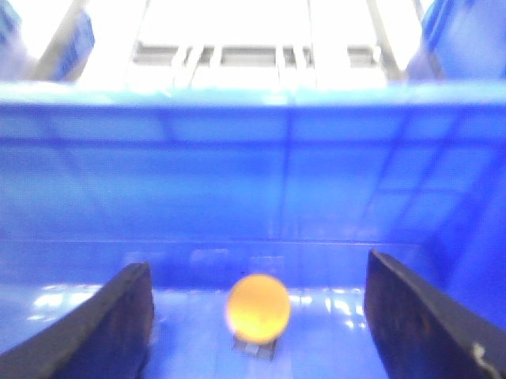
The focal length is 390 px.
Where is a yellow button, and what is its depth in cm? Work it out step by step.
Position in the image: (258, 300)
Opposite edges: (229, 300), (288, 318)
Span in pixels = √((288 - 229)² + (318 - 300)²) = 62 px
True span ≈ 3.7 cm
Distance = focal length · true span / span in pixels = 390 · 3.7 / 62 = 23.3 cm
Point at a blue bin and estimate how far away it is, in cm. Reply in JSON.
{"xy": [218, 187], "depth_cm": 27.4}
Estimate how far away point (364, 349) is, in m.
0.292
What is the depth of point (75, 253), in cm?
33.6
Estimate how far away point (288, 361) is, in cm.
28.9
